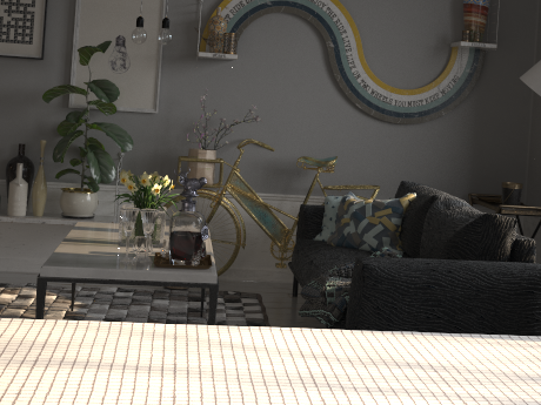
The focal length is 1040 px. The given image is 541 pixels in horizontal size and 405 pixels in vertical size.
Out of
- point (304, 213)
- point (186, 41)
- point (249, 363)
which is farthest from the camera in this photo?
point (186, 41)

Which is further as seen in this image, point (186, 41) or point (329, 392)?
point (186, 41)

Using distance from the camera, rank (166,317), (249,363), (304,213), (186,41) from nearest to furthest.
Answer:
(249,363), (166,317), (304,213), (186,41)

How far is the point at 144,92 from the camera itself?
6.95 metres

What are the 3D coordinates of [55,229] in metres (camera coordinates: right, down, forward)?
(-1.40, 0.17, 7.02)

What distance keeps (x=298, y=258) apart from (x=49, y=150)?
1.94 metres

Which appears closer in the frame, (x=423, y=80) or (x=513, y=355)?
(x=513, y=355)

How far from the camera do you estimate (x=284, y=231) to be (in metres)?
6.81

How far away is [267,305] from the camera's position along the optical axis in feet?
20.8

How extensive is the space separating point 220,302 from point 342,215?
2.94ft

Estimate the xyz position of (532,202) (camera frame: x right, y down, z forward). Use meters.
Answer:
(1.81, 0.00, 7.13)

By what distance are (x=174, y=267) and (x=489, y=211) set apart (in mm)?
3399

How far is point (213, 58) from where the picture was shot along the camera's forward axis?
6.85m

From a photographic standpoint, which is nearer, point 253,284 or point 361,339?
point 361,339

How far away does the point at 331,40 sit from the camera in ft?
23.0

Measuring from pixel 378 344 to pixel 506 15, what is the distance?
5457 mm

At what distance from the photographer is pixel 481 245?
477 cm

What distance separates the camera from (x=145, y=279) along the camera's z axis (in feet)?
14.4

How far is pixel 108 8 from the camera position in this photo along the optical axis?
6.87 meters

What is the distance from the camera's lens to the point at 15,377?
68.5 inches

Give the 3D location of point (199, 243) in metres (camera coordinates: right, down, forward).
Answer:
(-0.30, 0.17, 4.50)

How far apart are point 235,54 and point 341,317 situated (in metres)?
2.58

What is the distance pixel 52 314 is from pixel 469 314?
2.37 meters
